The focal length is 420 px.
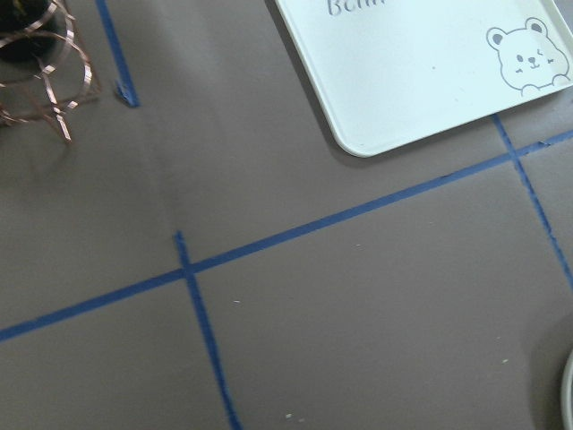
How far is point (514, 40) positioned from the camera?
544mm

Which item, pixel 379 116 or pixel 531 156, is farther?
pixel 531 156

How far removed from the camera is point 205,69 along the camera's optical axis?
0.44 m

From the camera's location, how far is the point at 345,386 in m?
0.40

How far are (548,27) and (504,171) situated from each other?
0.772 ft

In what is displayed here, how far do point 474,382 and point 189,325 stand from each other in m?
0.30

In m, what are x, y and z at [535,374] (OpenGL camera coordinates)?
(0.269, -0.169, -0.447)

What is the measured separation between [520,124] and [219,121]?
0.37 metres

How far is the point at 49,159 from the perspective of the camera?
38.9cm

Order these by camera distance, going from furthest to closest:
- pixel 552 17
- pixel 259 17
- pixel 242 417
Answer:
pixel 552 17 > pixel 259 17 > pixel 242 417

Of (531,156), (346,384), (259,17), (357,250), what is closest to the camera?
(346,384)

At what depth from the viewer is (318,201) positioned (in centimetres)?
43.8

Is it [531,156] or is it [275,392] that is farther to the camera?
[531,156]

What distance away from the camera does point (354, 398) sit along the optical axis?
401mm

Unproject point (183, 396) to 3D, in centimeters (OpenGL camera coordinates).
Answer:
(-9.2, -15.8, -36.9)

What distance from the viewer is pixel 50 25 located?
0.40 m

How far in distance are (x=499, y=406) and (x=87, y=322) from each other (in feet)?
1.36

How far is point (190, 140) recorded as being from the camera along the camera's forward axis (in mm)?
423

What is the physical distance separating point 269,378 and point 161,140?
0.831ft

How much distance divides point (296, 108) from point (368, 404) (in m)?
0.31

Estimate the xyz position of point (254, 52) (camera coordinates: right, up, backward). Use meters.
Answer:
(-0.036, 0.183, -0.462)

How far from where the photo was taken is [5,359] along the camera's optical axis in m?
0.35

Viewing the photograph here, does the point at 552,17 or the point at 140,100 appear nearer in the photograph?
the point at 140,100
